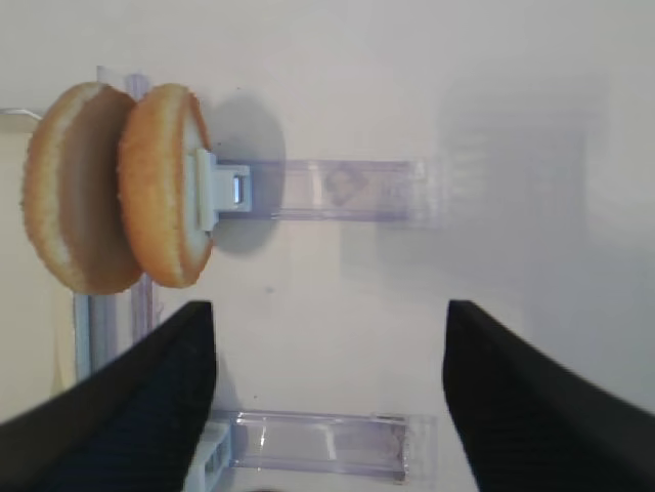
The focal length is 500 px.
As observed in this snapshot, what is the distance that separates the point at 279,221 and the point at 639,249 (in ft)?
0.640

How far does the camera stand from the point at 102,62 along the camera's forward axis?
287 millimetres

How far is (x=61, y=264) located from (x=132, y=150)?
52 mm

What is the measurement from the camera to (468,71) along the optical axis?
0.268 metres

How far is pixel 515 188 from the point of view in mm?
272

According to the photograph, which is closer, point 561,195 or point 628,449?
point 628,449

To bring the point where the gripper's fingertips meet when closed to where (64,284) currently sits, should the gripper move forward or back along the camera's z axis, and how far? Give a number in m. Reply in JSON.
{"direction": "forward", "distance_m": 0.083}

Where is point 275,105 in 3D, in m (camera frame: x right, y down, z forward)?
(-0.030, -0.070, 0.279)

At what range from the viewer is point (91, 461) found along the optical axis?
63 millimetres

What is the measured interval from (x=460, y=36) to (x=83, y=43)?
21.0cm

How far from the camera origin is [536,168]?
27.0cm

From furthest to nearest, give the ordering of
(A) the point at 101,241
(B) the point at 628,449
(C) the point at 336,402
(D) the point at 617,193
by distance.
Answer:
1. (C) the point at 336,402
2. (D) the point at 617,193
3. (A) the point at 101,241
4. (B) the point at 628,449

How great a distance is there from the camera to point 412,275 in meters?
0.282

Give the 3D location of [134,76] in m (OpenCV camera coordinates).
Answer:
(-0.111, -0.087, 0.286)

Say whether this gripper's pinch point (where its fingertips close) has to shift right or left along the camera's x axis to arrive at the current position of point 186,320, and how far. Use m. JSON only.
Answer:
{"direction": "left", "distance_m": 0.030}

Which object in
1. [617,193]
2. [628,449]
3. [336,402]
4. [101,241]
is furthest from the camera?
[336,402]

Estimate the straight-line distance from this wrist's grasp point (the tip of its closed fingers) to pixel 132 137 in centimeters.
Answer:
12.4

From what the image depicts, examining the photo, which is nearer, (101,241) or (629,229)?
(101,241)

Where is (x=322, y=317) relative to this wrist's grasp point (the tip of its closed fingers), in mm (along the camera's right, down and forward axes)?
(-4, 25, 166)

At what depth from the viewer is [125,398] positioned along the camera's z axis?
7.7 centimetres

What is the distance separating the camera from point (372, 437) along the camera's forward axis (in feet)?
0.962

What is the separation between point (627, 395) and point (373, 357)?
0.141m

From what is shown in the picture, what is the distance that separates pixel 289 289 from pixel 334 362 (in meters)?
0.050

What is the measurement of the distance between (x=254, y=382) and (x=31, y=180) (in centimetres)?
16.8

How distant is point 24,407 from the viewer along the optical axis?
31.0 cm

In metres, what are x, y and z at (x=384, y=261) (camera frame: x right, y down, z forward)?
(0.031, 0.018, 0.282)
